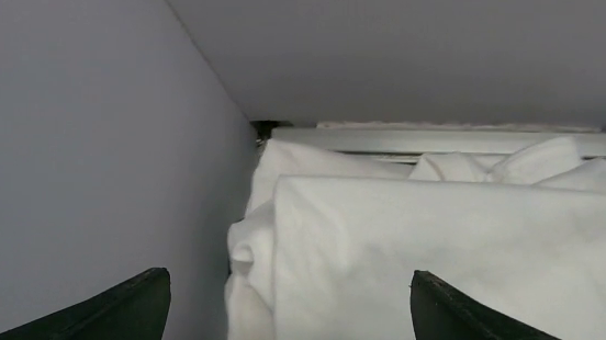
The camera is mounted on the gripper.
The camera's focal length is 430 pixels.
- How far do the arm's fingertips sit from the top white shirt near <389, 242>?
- 0.125 meters
